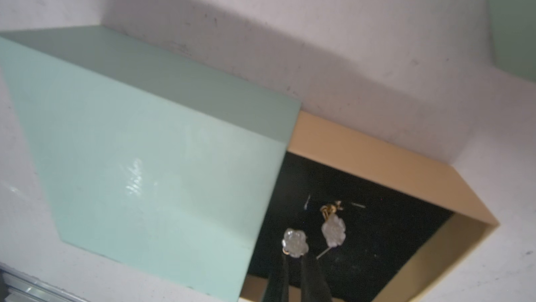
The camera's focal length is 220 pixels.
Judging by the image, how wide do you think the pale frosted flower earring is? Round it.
Looks like 1 centimetre.
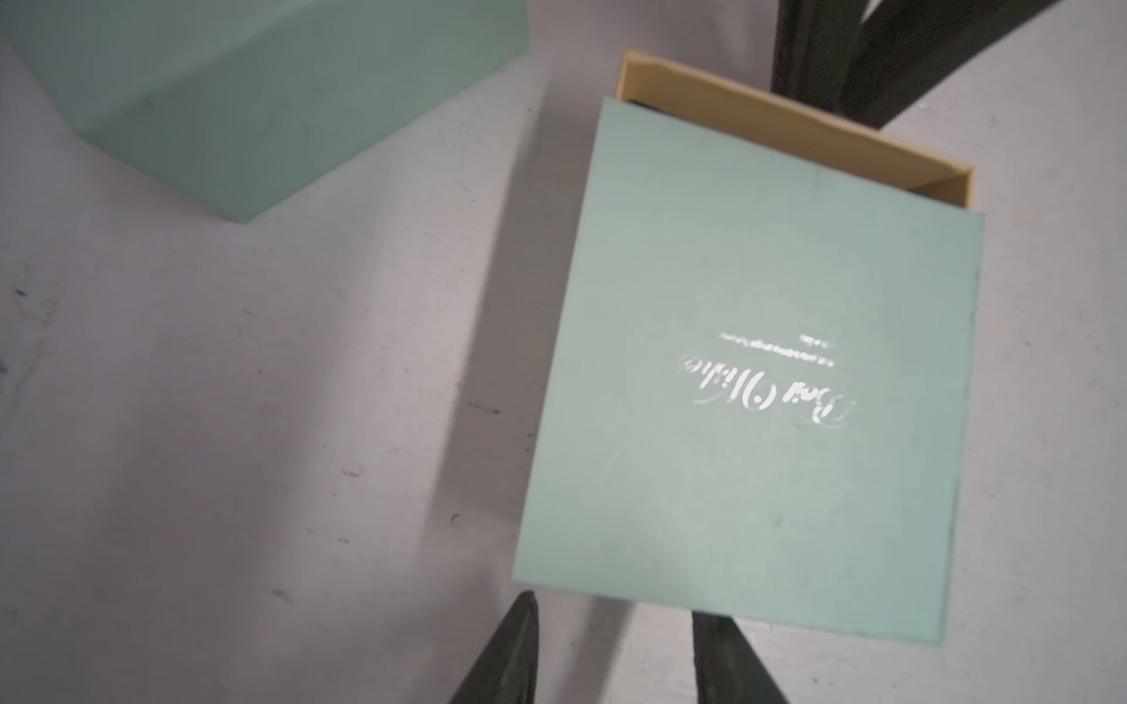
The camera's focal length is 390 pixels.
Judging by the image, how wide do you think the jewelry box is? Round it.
Looks like 10 centimetres.
